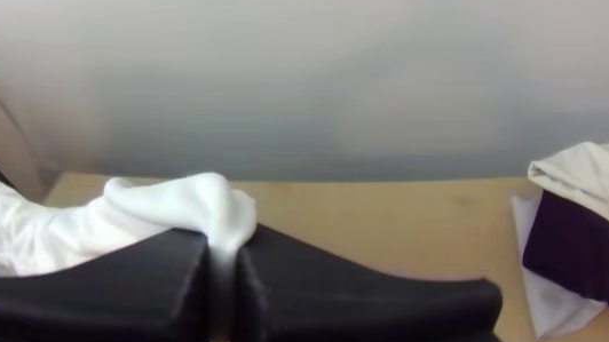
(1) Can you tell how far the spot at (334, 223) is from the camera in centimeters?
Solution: ~59.9 cm
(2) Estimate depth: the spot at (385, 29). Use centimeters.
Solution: ~55.3 cm
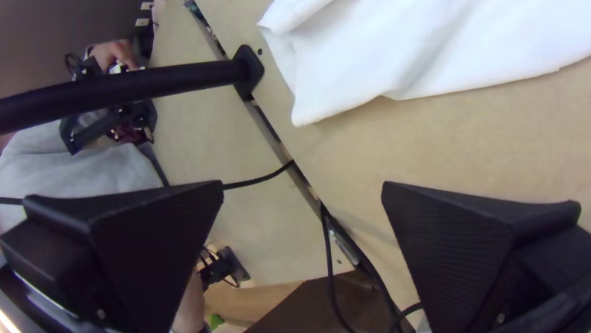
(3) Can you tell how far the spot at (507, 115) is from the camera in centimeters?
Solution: ~13.8 cm
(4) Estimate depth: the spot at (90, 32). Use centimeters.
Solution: ~131.8 cm
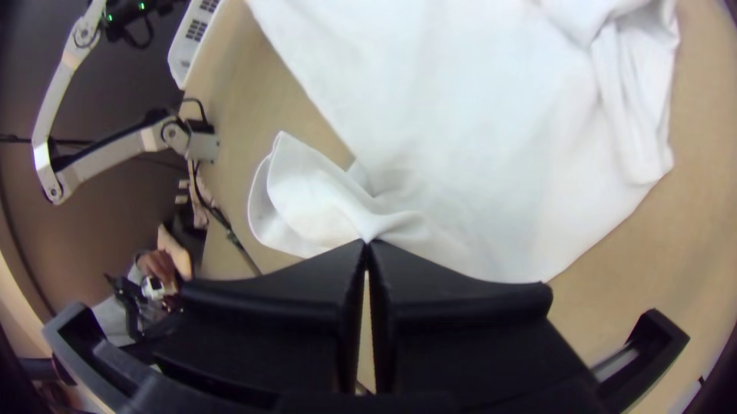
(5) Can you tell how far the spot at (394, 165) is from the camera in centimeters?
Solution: ~24.4 cm
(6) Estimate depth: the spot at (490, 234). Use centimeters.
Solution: ~20.7 cm
